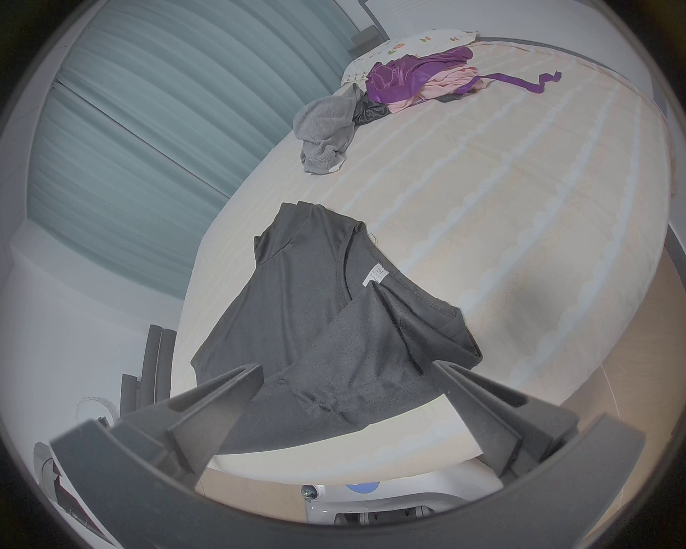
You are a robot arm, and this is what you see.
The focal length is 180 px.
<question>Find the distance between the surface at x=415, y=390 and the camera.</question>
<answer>In camera coordinates, the surface at x=415, y=390 has a depth of 13.7 centimetres.</answer>
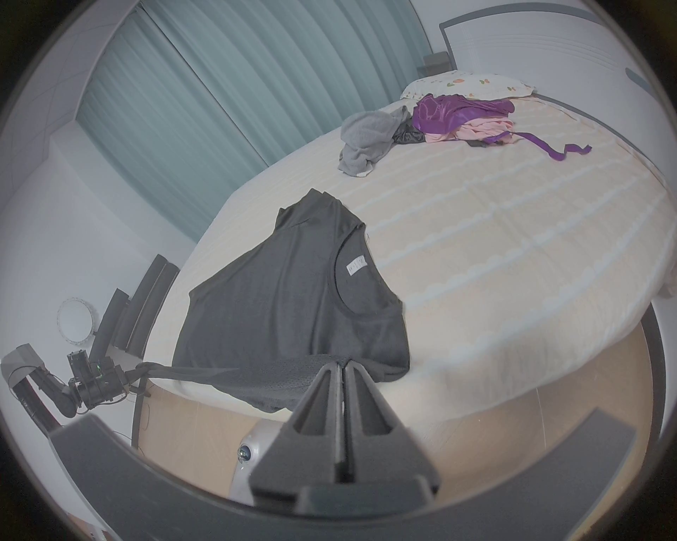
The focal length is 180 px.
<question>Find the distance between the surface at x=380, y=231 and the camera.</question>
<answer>In camera coordinates, the surface at x=380, y=231 has a depth of 30.2 centimetres.</answer>
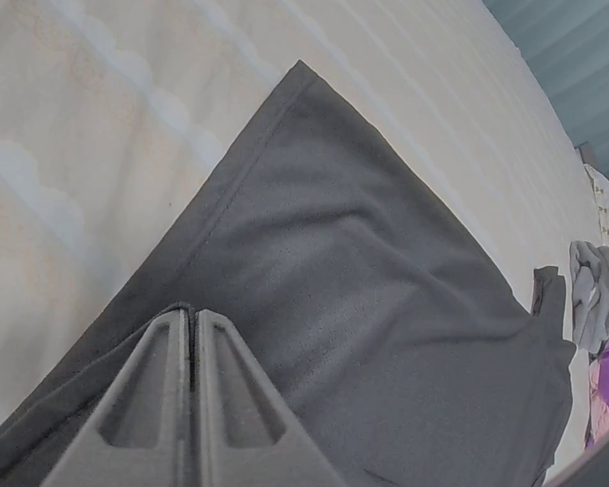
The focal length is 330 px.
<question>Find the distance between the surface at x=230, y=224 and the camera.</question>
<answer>In camera coordinates, the surface at x=230, y=224 has a depth of 15.4 centimetres.</answer>
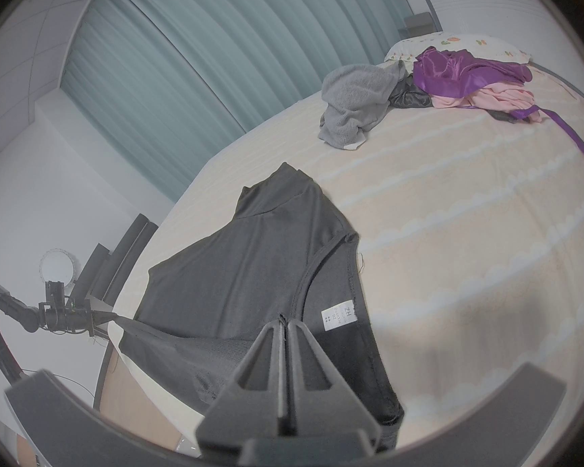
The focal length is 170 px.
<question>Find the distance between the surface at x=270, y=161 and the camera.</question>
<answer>In camera coordinates, the surface at x=270, y=161 has a depth of 48.0 centimetres.</answer>
